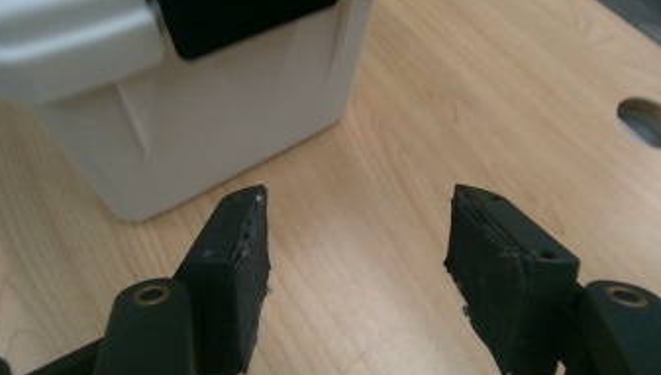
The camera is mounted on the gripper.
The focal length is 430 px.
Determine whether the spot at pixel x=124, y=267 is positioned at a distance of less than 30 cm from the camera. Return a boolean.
true
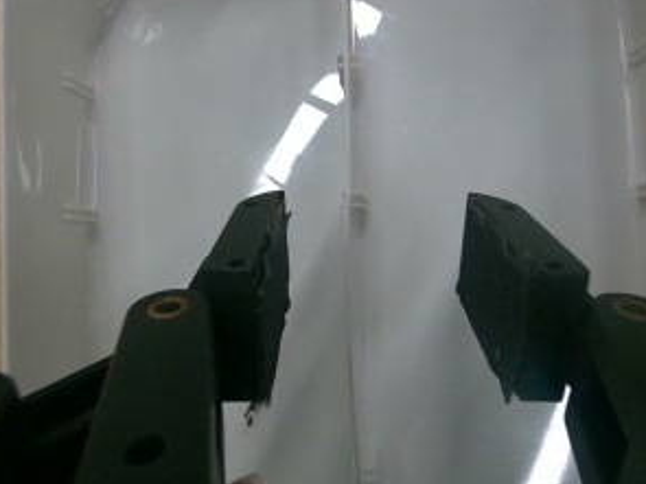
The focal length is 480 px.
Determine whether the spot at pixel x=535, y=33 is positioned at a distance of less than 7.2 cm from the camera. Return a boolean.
false
